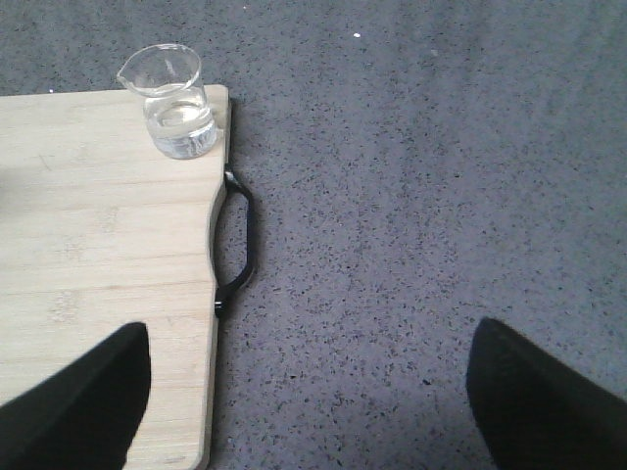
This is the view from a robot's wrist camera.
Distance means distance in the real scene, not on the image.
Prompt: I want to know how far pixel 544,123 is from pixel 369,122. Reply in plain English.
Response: distance from pixel 544,123 to pixel 369,122 is roughly 13.3 centimetres

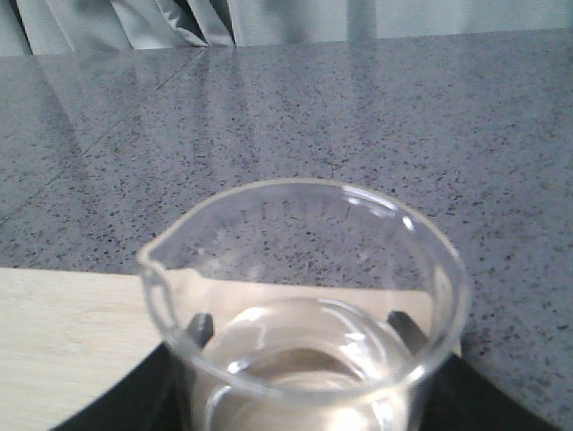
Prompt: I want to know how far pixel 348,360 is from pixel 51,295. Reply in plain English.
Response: distance from pixel 348,360 to pixel 51,295 is roughly 10.9 centimetres

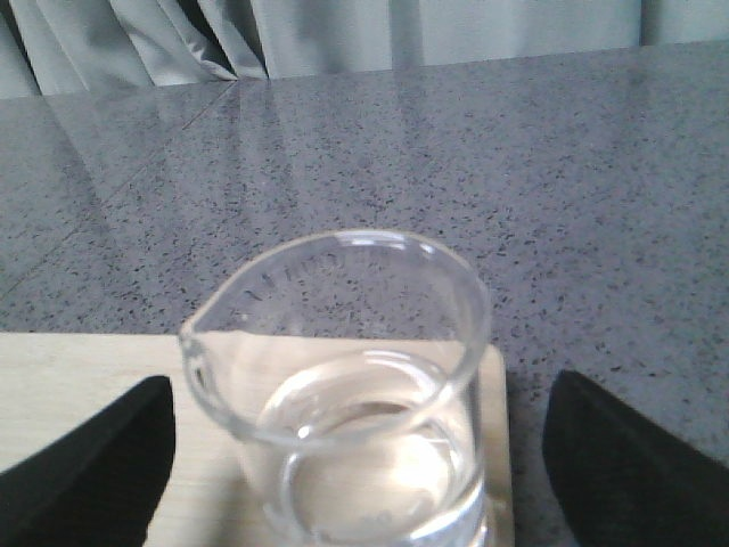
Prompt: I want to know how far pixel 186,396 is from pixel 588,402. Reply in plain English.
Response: distance from pixel 186,396 to pixel 588,402 is roughly 11.2 centimetres

